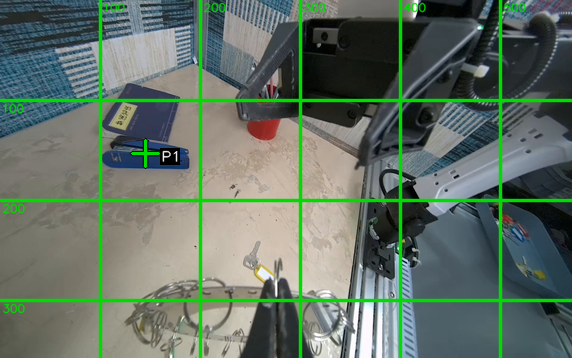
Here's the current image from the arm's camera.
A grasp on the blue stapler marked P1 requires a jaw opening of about 6 cm.
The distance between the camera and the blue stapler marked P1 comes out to 41 cm.
